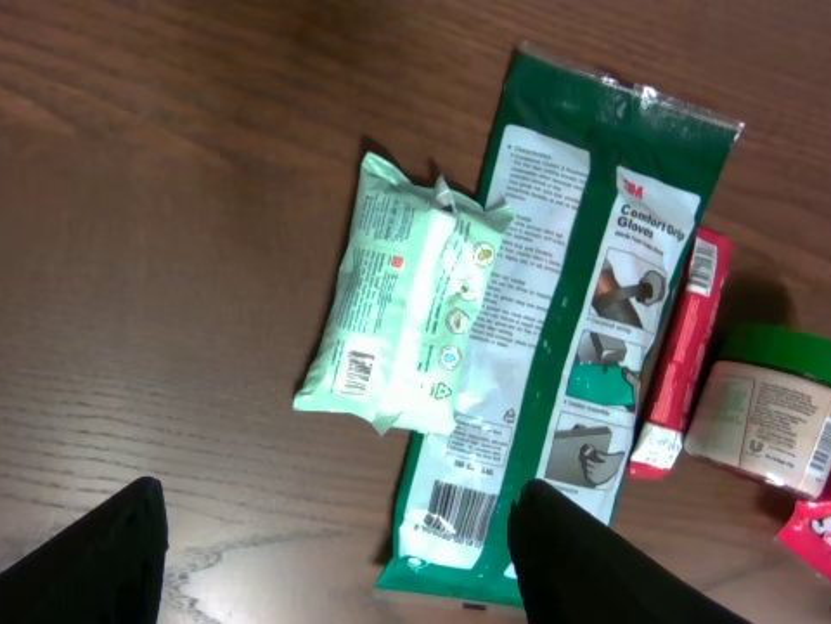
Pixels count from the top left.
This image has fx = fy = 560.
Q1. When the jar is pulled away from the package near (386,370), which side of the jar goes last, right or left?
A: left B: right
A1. A

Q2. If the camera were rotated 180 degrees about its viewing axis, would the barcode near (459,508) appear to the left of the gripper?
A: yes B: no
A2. A

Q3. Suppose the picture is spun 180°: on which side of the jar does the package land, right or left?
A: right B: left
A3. A

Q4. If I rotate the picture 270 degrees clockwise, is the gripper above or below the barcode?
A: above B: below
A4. B

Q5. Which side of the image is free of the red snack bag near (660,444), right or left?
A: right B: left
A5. B

